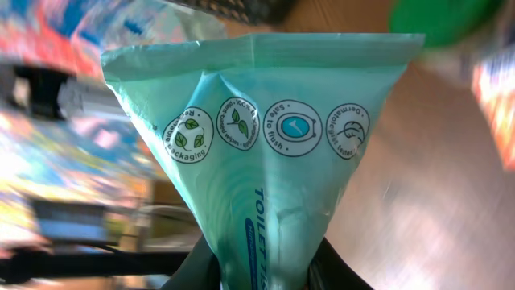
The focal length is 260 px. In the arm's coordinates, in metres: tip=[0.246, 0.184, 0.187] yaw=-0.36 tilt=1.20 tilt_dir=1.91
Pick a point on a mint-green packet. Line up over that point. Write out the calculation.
Mint-green packet: pixel (253, 107)
Where the gripper would land: (489, 243)
Error right in the picture ≈ 0.034 m (measured parallel to the ground, though from here the point appears left of the landing spot)
Error up in the picture ≈ 0.032 m
Picture right, in the arm's axes = (cos(yaw), sin(yaw)) = (cos(-0.36), sin(-0.36)) = (0.936, -0.352)
Picture up, in the arm's axes = (-sin(yaw), cos(yaw)) = (0.352, 0.936)
Move = error right × picture right + error up × picture up = 0.034 × (0.936, -0.352) + 0.032 × (0.352, 0.936) = (0.043, 0.018) m
Goal = tip + move = (0.246, 0.184) + (0.043, 0.018) = (0.289, 0.202) m
Distance to move = √(0.043² + 0.018²) = 0.047 m
Already lined up (within 0.02 m)? 0.047 ≥ 0.02, so no
